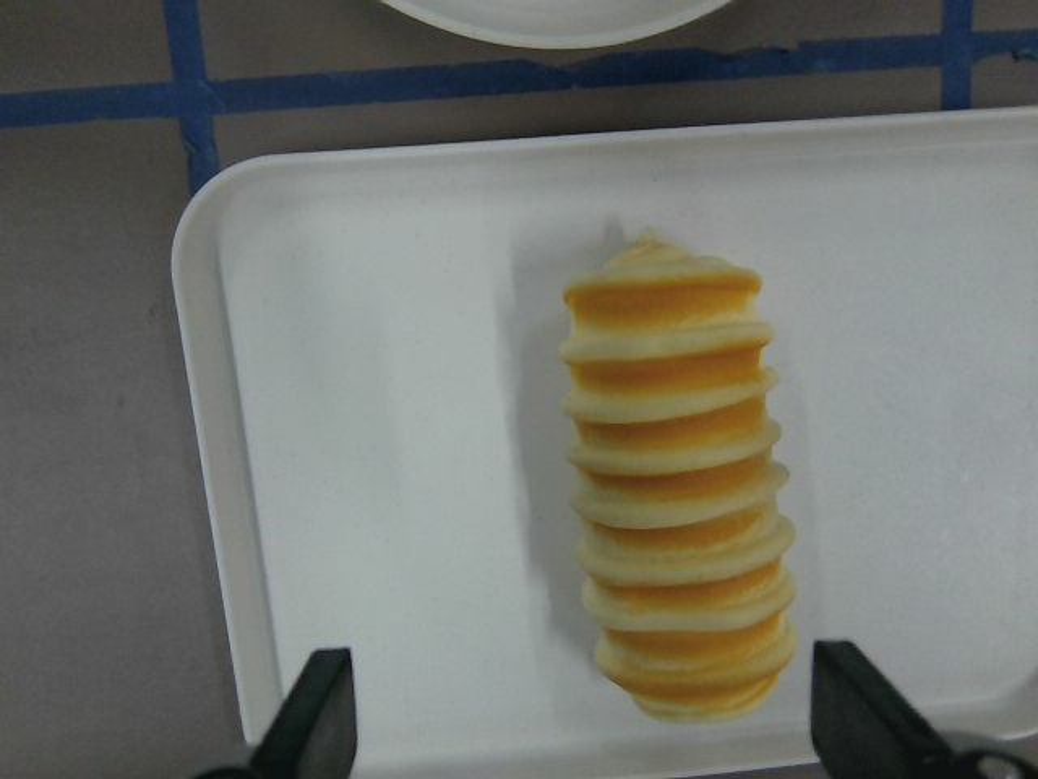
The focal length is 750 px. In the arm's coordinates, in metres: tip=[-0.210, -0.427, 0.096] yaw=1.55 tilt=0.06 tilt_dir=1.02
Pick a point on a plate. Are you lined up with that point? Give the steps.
Plate: pixel (373, 312)
Where the gripper would land: (542, 516)
Gap right in the image ≈ -0.054 m
Gap up in the image ≈ 0.072 m
Image right, in the arm's axes = (cos(yaw), sin(yaw)) = (cos(1.55), sin(1.55)) = (0.021, 1.000)
Image up, in the arm's axes = (-sin(yaw), cos(yaw)) = (-1.000, 0.021)
Move = gap right * image right + gap up * image up = -0.054 * (0.021, 1.000) + 0.072 * (-1.000, 0.021) = (-0.073, -0.052) m
Goal = tip + move = (-0.210, -0.427) + (-0.073, -0.052) = (-0.283, -0.479) m
Distance to move = sqrt((-0.073)^2 + (-0.052)^2) = 0.090 m
Lined up (within 0.02 m)? 0.090 >= 0.02, so no
